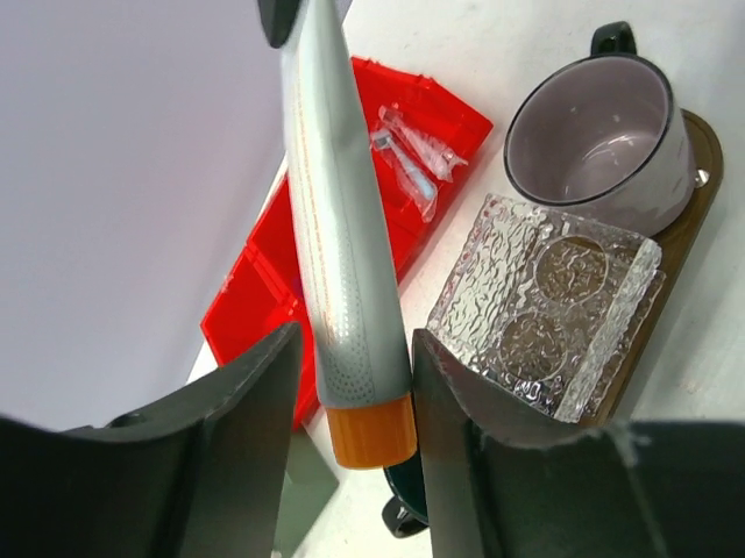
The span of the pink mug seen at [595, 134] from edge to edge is 10.1cm.
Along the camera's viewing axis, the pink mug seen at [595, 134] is 30.2cm out.
